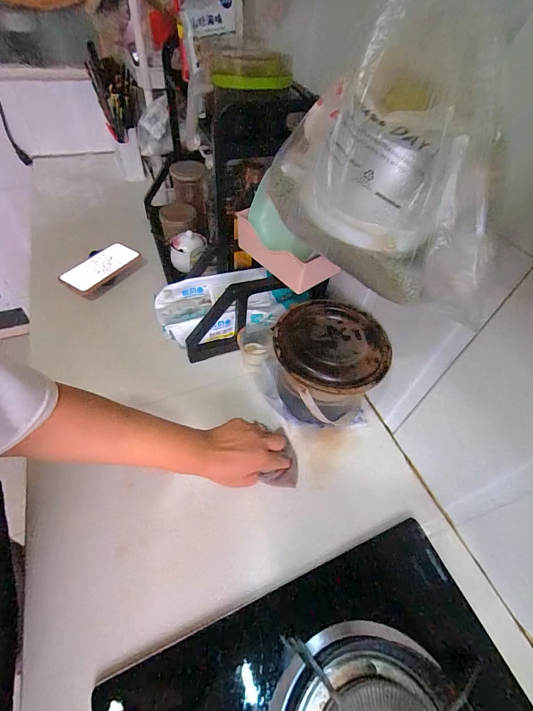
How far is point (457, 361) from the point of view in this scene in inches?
15.87

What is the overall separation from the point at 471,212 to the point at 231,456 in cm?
36.8

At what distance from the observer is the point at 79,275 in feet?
2.255

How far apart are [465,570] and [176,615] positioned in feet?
1.231

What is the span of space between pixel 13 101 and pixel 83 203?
0.282 meters

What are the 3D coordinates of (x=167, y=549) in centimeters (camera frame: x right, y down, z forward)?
(-12.7, 25.0, 44.9)

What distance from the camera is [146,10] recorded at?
615 mm

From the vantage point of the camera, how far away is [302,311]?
51.2 centimetres

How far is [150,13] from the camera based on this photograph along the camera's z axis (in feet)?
1.997

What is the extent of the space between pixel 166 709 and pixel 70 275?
0.678 metres

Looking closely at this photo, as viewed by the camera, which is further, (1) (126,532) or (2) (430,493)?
(2) (430,493)

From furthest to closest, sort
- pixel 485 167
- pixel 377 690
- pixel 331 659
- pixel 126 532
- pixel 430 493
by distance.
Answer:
pixel 430 493 > pixel 126 532 > pixel 331 659 > pixel 377 690 > pixel 485 167

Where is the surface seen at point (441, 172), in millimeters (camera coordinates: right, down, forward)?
(131, -137, 244)

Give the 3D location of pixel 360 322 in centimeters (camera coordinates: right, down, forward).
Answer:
(14.2, -5.1, 50.4)

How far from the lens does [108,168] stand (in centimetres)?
98.2

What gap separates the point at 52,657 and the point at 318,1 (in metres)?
0.932

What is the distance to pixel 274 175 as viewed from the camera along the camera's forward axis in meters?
0.376

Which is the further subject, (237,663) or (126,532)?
(126,532)

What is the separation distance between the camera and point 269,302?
616mm

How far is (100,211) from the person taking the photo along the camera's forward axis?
1.096m

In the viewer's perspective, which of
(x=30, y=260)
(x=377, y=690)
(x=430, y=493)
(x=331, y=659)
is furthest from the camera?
(x=30, y=260)

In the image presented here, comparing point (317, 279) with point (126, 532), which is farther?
point (317, 279)

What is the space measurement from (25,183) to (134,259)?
0.646 metres
